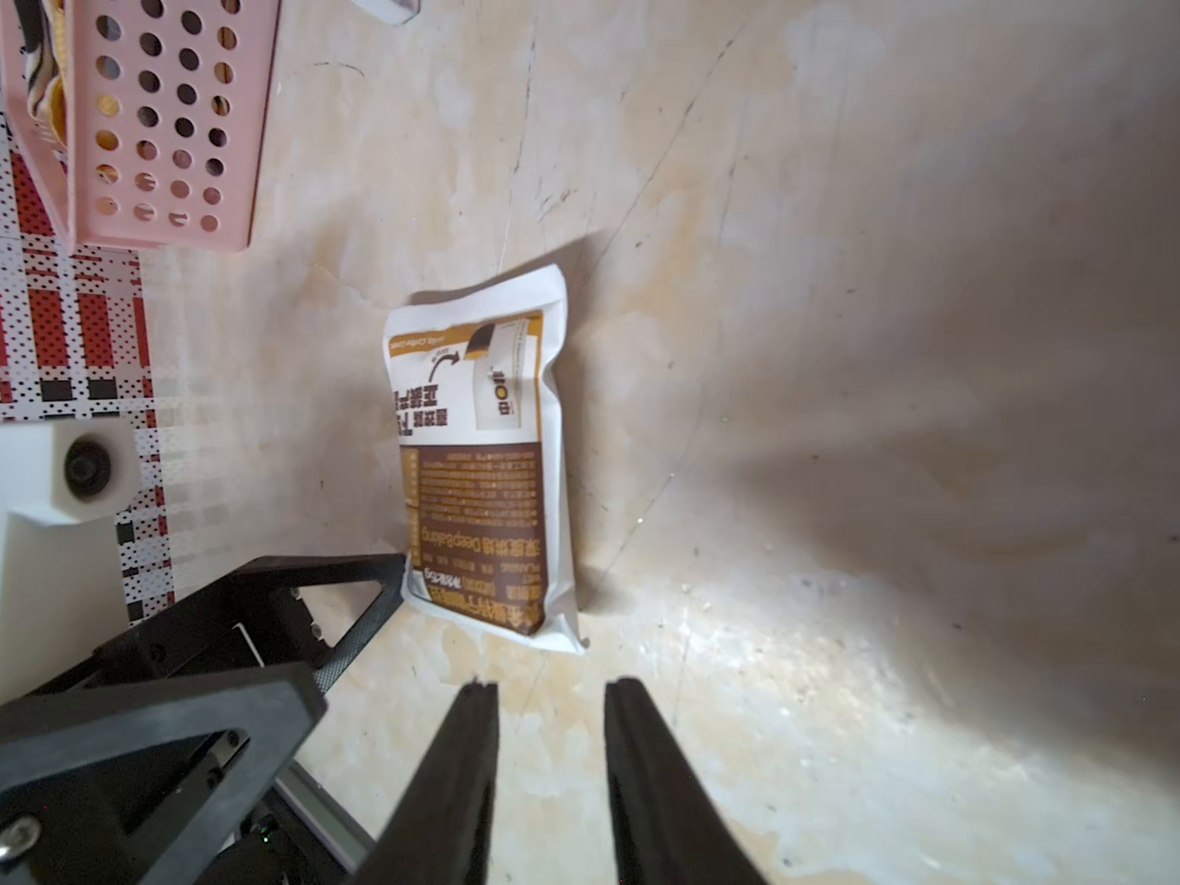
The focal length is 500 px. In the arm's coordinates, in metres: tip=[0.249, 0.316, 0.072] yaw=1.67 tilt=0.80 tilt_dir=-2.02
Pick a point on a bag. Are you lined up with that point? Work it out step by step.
Bag: at (473, 349)
Going straight down, the gripper lands at: (694, 613)
Offset right in the picture ≈ -0.064 m
Offset up in the picture ≈ 0.071 m
Picture right, in the arm's axes = (cos(yaw), sin(yaw)) = (cos(1.67), sin(1.67)) = (-0.099, 0.995)
Picture up, in the arm's axes = (-sin(yaw), cos(yaw)) = (-0.995, -0.099)
Move = offset right × picture right + offset up × picture up = -0.064 × (-0.099, 0.995) + 0.071 × (-0.995, -0.099) = (-0.064, -0.071) m
Target = tip + move = (0.249, 0.316) + (-0.064, -0.071) = (0.185, 0.245) m
Distance to move = √((-0.064)² + (-0.071)²) = 0.096 m
Lined up (within 0.02 m)? 0.096 ≥ 0.02, so no
